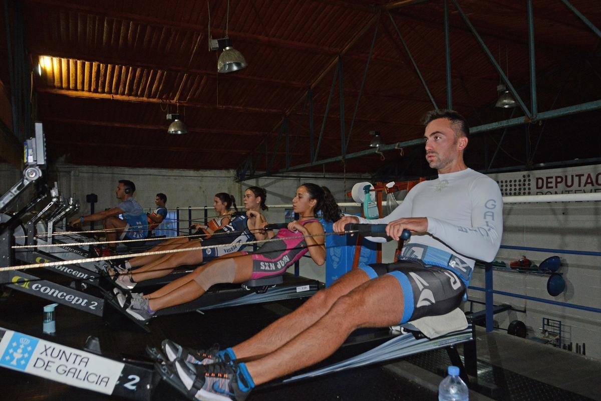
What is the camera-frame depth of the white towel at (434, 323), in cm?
176.5
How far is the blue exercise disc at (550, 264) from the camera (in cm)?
697.7
